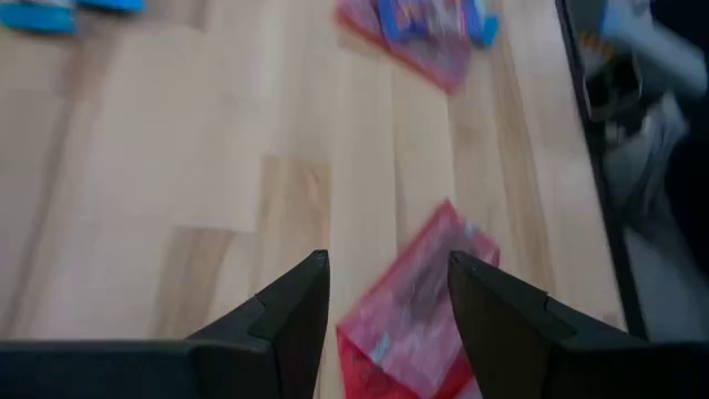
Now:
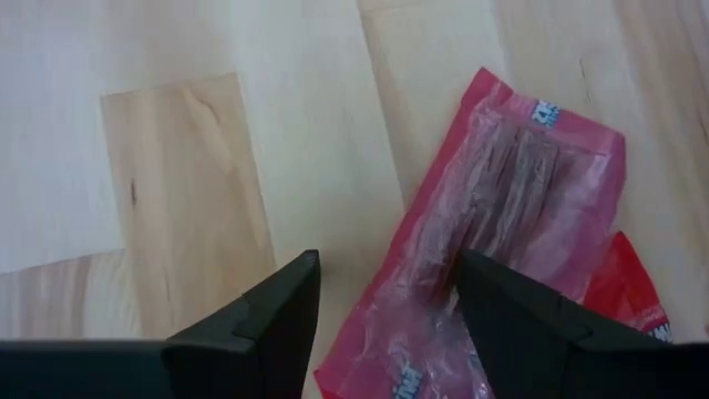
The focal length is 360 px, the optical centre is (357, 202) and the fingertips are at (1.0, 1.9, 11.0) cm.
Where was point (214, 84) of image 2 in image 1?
[319, 168]
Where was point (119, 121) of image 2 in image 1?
[269, 170]
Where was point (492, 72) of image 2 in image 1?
[450, 200]
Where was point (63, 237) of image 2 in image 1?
[222, 218]
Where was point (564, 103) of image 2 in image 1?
[478, 226]
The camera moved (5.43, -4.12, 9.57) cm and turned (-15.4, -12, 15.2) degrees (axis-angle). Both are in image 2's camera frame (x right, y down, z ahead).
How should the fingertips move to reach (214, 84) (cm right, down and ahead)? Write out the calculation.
Same point in image 1: (319, 168)
Lens distortion: small
With the camera's turn undone = (319, 168) rotated by (15.4, 12, -15.2) degrees = (373, 68)
Shift in x = 373 − 214 = 159 px
Pixels from centre = 373 − 357 = 16 px
Depth = (focal length × move right − pixels from centre × move ahead) ÷ shift = (360 × 5.43 − 16 × 9.57) ÷ 159 = (1954.8 − 153.12) ÷ 159 = 1801.68 ÷ 159 = 11.3 cm
Right of the camera = (x − centre x) × depth ÷ focal length = (214 − 357) × 11.3 ÷ 360 = -4.5 cm
Down from the camera = (y − centre y) × depth ÷ focal length = (84 − 202) × 11.3 ÷ 360 = -3.7 cm
Offset = (right, down, depth) − fingertips = (-4.5, -3.7, 11.3) − (1.0, 1.9, 11.0) = (-5.5, -5.6, 0.3) cm
Between the fingers? no
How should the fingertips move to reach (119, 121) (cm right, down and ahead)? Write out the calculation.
Same point in image 1: (269, 170)
Lens distortion: small
With the camera's turn undone = (269, 170) rotated by (15.4, 12, -15.2) degrees = (325, 87)
Shift in x = 325 − 119 = 206 px
Pixels from centre = 325 − 357 = -32 px
Depth = (focal length × move right − pixels from centre × move ahead) ÷ shift = (360 × 5.43 − (-32) × 9.57) ÷ 206 = (1954.8 − (-306.24)) ÷ 206 = 2261.04 ÷ 206 = 11.0 cm
Right of the camera = (x − centre x) × depth ÷ focal length = (119 − 357) × 11.0 ÷ 360 = -7.3 cm
Down from the camera = (y − centre y) × depth ÷ focal length = (121 − 202) × 11.0 ÷ 360 = -2.5 cm
Offset = (right, down, depth) − fingertips = (-7.3, -2.5, 11.0) − (1.0, 1.9, 11.0) = (-8.3, -4.4, 0.0) cm
Between the fingers? no
